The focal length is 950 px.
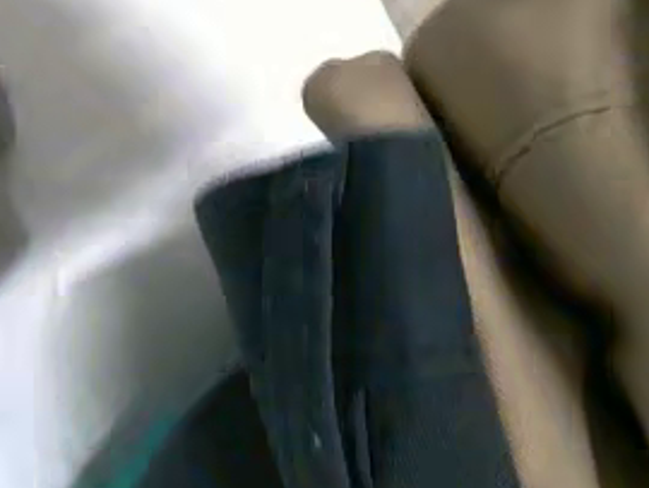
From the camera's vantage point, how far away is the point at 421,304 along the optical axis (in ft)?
0.449

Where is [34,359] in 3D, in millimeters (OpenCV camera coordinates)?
(-59, 23, 193)

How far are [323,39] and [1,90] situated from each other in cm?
23.0

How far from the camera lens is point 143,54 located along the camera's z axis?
0.274m

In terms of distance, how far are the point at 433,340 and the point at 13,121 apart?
0.121 meters

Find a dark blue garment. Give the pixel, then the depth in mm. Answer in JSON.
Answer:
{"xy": [378, 448], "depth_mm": 138}

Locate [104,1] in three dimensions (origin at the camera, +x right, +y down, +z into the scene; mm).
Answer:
(-63, -69, 265)

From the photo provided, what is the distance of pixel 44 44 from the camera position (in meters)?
0.232

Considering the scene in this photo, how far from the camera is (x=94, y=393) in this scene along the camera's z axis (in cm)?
20.5

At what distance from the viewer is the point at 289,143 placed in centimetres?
34.7

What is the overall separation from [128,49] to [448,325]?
0.534 ft

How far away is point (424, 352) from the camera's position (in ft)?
0.447

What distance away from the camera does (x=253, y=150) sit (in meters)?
0.315

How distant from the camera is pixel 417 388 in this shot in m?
0.136
